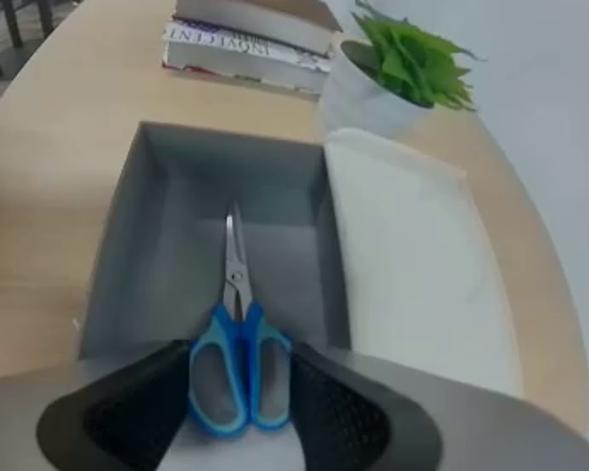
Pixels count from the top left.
the surface at x=318, y=232 z distance from camera: 22 cm
the scissors at pixel x=234, y=290 z distance from camera: 17 cm
farther-by the surface at x=207, y=40 vs the open grey box at pixel x=139, y=236: 9 cm
depth order the surface at x=26, y=50 vs the surface at x=77, y=285 - farther: the surface at x=26, y=50
3D distance between the surface at x=77, y=285 and the scissors at pixel x=234, y=290: 11 cm
the surface at x=40, y=58 z distance from camera: 18 cm
